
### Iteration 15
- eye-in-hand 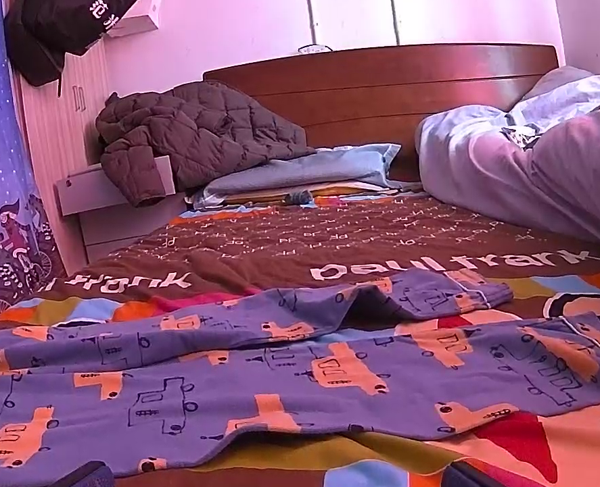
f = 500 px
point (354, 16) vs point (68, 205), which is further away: point (354, 16)
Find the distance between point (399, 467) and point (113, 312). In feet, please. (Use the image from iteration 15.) 1.6

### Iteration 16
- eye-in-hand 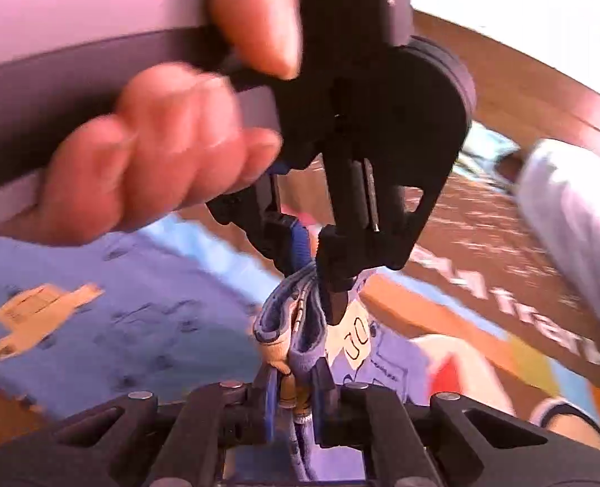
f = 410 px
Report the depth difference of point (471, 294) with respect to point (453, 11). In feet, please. -3.7
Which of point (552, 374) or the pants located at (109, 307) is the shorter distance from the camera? pants located at (109, 307)
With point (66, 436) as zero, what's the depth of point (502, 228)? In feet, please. 2.5

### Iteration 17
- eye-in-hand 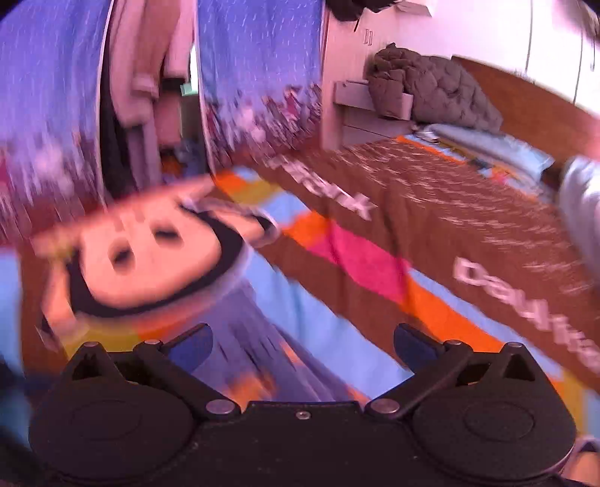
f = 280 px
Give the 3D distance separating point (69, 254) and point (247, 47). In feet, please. 2.9

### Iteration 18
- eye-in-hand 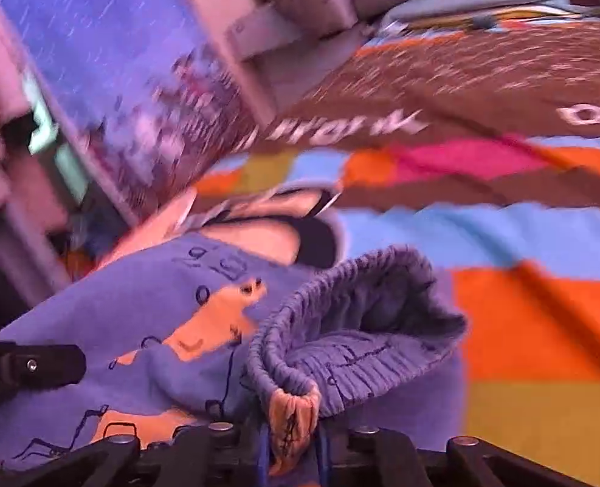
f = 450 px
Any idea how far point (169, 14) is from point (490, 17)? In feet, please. 2.9
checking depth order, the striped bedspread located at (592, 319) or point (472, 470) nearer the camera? point (472, 470)
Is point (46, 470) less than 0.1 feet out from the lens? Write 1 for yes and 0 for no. 0
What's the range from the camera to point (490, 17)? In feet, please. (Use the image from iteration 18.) 3.7
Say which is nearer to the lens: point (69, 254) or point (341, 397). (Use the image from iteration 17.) point (341, 397)
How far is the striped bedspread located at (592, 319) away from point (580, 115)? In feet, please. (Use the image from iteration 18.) 1.1
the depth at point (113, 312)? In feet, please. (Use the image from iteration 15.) 2.0
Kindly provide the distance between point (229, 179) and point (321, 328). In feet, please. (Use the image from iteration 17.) 1.1
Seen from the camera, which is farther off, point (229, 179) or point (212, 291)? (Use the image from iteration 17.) point (229, 179)
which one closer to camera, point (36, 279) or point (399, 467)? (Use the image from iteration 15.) point (399, 467)
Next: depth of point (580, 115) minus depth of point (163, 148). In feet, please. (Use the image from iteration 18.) -2.0
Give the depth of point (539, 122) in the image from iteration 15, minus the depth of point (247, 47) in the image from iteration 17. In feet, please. 1.9
